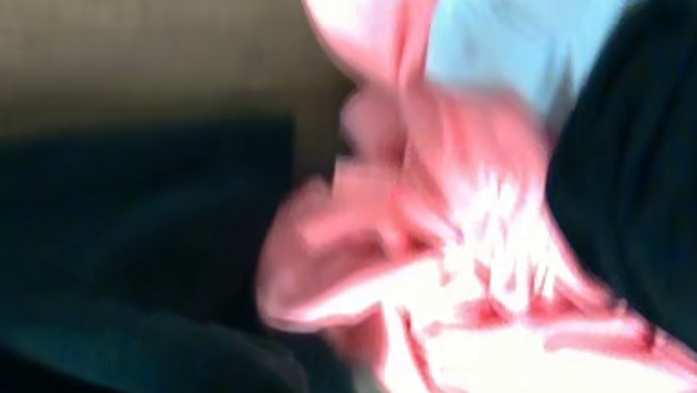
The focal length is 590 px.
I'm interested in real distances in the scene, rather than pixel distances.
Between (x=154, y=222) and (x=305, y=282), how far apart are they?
0.064 meters

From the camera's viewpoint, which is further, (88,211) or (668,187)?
(88,211)

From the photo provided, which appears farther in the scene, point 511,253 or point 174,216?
point 174,216

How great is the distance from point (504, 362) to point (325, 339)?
6.2 cm

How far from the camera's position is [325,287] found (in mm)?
209

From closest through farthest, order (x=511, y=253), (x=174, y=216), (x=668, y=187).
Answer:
(x=668, y=187) < (x=511, y=253) < (x=174, y=216)

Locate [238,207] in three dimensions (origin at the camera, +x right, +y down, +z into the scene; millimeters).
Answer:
(-43, 4, 224)

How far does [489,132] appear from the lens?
197 mm

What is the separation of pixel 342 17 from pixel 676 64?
101 mm

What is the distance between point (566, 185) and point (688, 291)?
4.3 centimetres

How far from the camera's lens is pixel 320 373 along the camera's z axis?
22.1cm

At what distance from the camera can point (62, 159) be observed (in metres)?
0.223

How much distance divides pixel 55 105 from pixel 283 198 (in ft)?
0.326

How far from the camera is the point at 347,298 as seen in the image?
20.8cm

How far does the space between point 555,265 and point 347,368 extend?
0.273ft

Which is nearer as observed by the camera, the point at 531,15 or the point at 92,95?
the point at 531,15

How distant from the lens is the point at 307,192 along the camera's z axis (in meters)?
0.221

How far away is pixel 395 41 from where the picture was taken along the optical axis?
20.4cm

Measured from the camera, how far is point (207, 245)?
22.4 cm

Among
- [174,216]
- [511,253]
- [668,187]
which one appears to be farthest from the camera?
[174,216]

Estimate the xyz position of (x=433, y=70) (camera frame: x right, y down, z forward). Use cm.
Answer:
(2.7, -4.1, 20.1)

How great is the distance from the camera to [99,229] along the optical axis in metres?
0.219

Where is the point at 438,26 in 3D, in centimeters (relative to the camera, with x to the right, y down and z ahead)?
(2.8, -5.4, 19.8)
